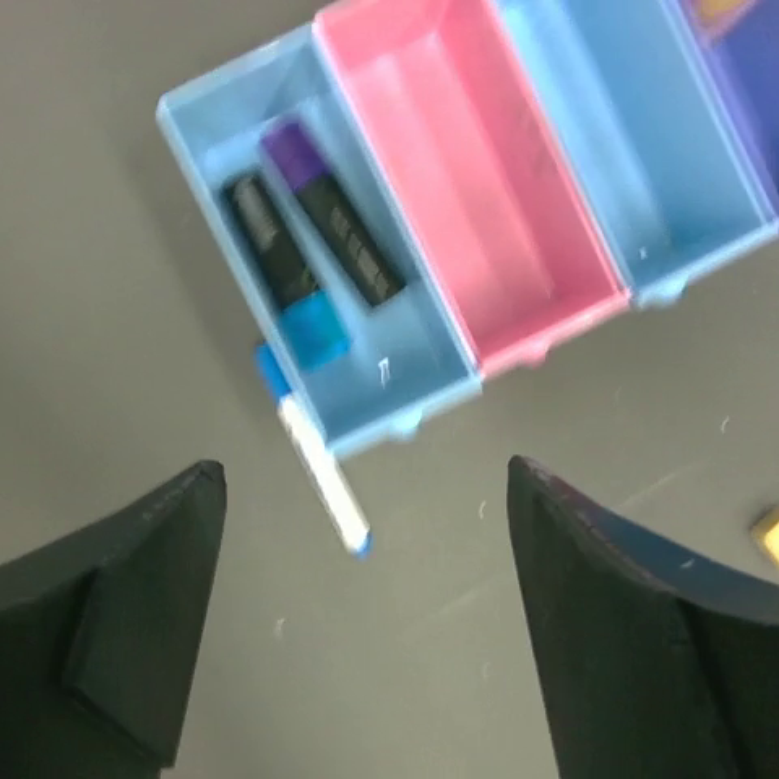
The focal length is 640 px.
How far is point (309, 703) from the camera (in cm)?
35.5
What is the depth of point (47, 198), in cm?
33.1
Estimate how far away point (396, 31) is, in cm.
31.6
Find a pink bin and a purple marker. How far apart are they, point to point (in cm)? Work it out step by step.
Pink bin: pixel (442, 101), depth ≈ 33.9 cm
Purple marker: pixel (288, 145), depth ≈ 31.9 cm
Gap across the image ≈ 8.6 cm
Depth gap = 33.9 - 31.9 = 2.0 cm
Total distance = sqrt(gap across the image^2 + depth gap^2) = sqrt(8.6^2 + 2.0^2) = 8.8 cm
